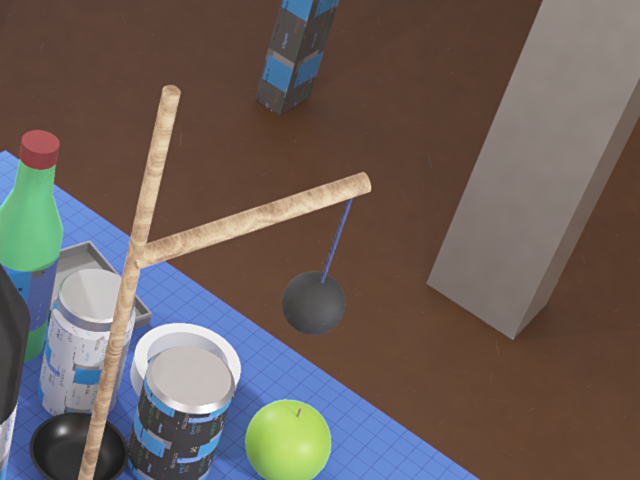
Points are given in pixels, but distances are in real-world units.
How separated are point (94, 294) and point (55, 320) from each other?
3.8 centimetres

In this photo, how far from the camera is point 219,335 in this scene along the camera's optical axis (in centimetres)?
132.9

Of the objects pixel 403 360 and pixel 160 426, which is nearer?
pixel 160 426

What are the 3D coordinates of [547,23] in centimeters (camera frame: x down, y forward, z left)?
(-33.2, 211.8, -34.9)

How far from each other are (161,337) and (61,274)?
0.428 ft

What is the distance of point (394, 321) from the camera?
7.852 feet

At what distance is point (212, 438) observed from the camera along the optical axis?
3.745 feet

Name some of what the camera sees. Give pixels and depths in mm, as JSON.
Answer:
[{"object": "can", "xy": [180, 415], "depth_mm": 1106}, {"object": "bottle", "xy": [33, 232], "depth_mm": 1143}]

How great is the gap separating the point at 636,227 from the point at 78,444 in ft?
5.99

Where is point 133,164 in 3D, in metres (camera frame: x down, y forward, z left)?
(-0.139, 2.536, 0.343)

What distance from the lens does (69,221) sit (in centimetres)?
139.6

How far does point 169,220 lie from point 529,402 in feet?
2.30

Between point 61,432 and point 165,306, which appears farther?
point 165,306

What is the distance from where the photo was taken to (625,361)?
2.47 meters

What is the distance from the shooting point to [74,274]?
1.15 meters

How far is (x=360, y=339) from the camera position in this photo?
2.34 m

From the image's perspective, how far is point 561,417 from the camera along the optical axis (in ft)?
7.61

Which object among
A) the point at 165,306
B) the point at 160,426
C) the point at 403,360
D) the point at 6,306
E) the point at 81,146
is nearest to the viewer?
the point at 6,306
